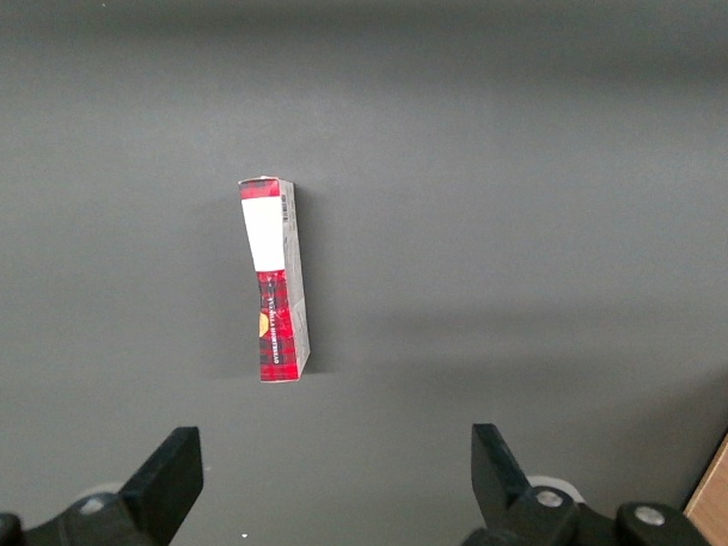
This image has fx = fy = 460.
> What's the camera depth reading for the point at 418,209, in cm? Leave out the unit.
53.2
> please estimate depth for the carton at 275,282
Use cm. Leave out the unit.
46.7
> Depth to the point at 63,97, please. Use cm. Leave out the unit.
51.3
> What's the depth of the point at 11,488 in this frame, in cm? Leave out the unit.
60.1
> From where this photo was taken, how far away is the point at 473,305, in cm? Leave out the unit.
55.0
